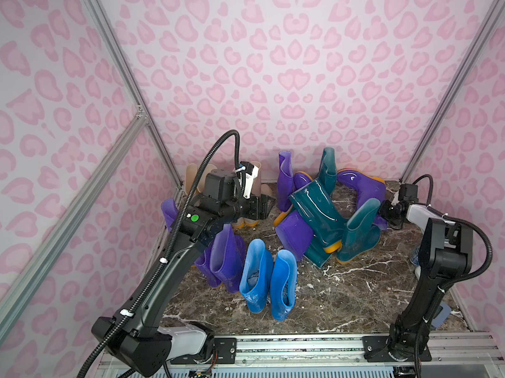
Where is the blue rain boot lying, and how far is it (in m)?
(285, 269), 0.658 m
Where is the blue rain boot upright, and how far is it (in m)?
(256, 256), 0.768 m
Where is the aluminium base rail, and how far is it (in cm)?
(481, 348), 76.7 cm
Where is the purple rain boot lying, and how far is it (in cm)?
(288, 183), 90.7 cm
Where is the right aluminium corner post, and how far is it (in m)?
(482, 33), 0.747 m
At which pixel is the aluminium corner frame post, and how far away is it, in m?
(45, 257), 0.534 m
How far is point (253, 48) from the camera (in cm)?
81.6
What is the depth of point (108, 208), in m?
0.790
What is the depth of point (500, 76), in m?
0.736
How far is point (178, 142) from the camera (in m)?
1.096
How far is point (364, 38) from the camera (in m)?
0.800
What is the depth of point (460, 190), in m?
0.906
